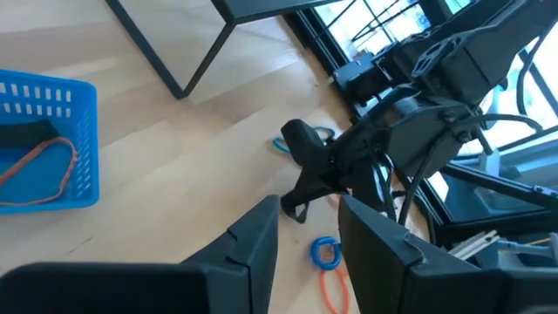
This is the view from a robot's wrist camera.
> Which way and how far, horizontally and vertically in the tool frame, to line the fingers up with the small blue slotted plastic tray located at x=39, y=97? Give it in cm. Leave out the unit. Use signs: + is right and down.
(-22.3, -2.3)
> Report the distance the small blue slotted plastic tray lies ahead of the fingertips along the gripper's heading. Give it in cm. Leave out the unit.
15.2
